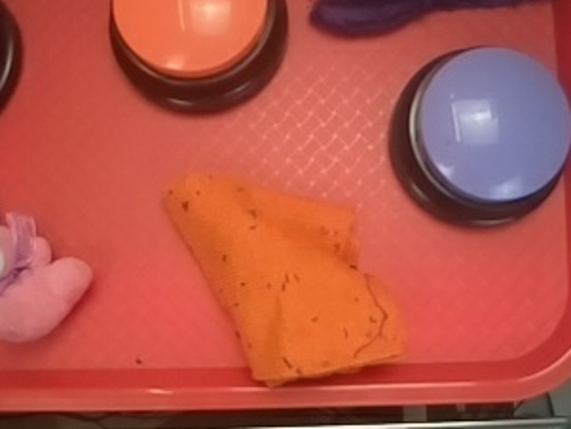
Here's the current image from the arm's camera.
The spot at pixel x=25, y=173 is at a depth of 31cm.
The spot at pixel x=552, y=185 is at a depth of 29cm.
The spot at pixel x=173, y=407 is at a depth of 28cm.
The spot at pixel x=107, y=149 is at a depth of 31cm.
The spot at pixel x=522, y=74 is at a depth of 28cm.
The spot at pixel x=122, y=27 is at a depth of 29cm.
